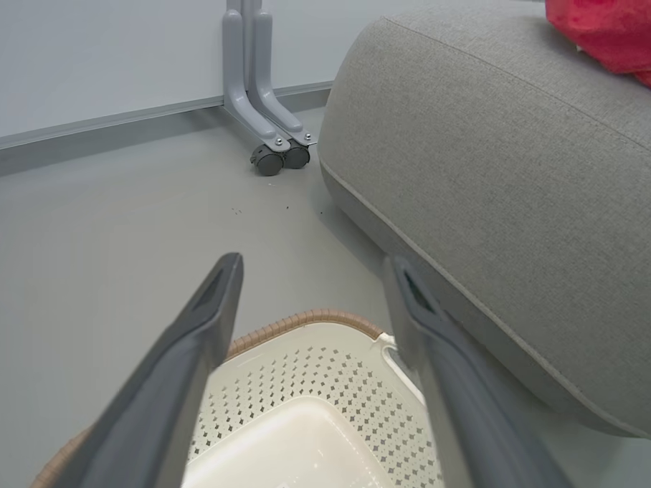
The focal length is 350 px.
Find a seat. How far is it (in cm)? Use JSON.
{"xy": [525, 179], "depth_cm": 32.2}
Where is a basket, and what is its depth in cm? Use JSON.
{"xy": [338, 357], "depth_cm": 35.4}
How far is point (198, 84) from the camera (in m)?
0.685
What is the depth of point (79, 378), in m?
0.399
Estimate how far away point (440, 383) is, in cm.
7.0
